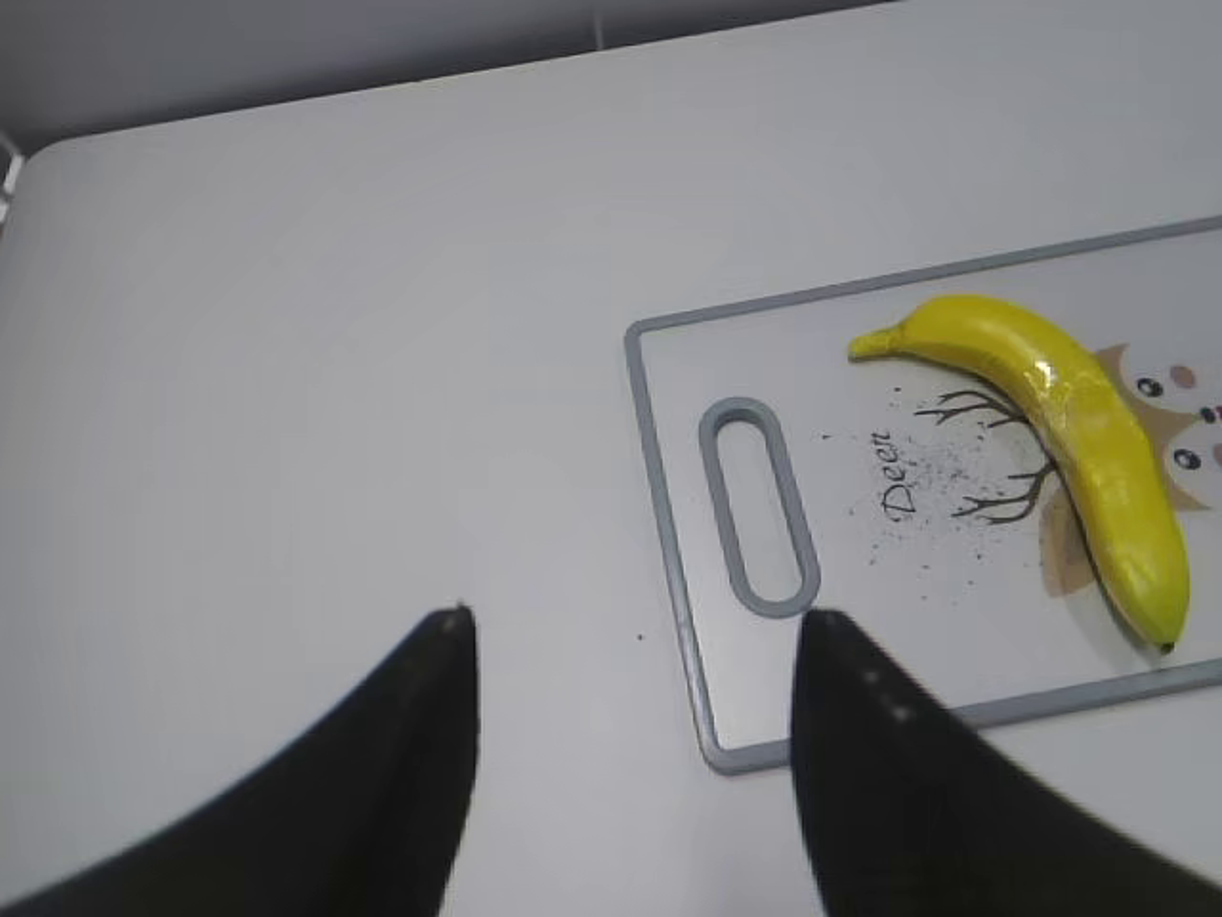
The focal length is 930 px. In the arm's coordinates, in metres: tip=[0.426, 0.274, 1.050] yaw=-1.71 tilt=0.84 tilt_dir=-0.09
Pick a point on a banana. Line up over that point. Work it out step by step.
Banana: pixel (986, 335)
Where the gripper would land: (655, 846)
Gap right in the image ≈ 0.155 m
Gap up in the image ≈ 0.215 m
Image right, in the arm's axes = (cos(yaw), sin(yaw)) = (cos(-1.71), sin(-1.71)) = (-0.139, -0.990)
Image up, in the arm's axes = (-sin(yaw), cos(yaw)) = (0.990, -0.139)
Move = gap right × image right + gap up × image up = 0.155 × (-0.139, -0.990) + 0.215 × (0.990, -0.139) = (0.191, -0.183) m
Goal = tip + move = (0.426, 0.274) + (0.191, -0.183) = (0.617, 0.091) m
Length of the move = √(0.191² + (-0.183)²) = 0.265 m
Lined up before the move (within 0.02 m)? 0.265 ≥ 0.02, so no
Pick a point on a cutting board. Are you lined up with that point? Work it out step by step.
Cutting board: pixel (884, 491)
Where the gripper would land: (655, 846)
Gap right in the image ≈ 0.107 m
Gap up in the image ≈ 0.149 m
Image right, in the arm's axes = (cos(yaw), sin(yaw)) = (cos(-1.71), sin(-1.71)) = (-0.139, -0.990)
Image up, in the arm's axes = (-sin(yaw), cos(yaw)) = (0.990, -0.139)
Move = gap right × image right + gap up × image up = 0.107 × (-0.139, -0.990) + 0.149 × (0.990, -0.139) = (0.133, -0.127) m
Goal = tip + move = (0.426, 0.274) + (0.133, -0.127) = (0.559, 0.147) m
Length of the move = √(0.133² + (-0.127)²) = 0.184 m
Lined up (within 0.02 m)? 0.184 ≥ 0.02, so no
